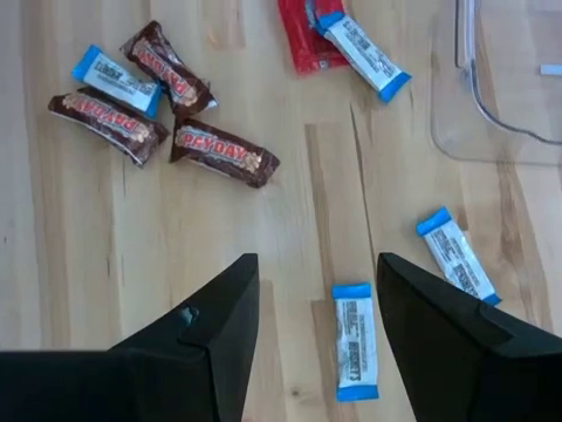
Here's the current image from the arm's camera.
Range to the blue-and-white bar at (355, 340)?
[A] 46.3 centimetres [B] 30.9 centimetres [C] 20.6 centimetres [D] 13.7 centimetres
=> B
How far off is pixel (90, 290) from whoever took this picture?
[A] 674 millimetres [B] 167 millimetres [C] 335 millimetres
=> C
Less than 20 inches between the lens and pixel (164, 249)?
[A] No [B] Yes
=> B
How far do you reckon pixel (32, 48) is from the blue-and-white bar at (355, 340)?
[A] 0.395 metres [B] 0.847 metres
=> A
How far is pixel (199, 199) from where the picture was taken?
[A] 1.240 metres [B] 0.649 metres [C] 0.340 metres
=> C
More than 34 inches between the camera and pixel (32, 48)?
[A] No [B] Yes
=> A
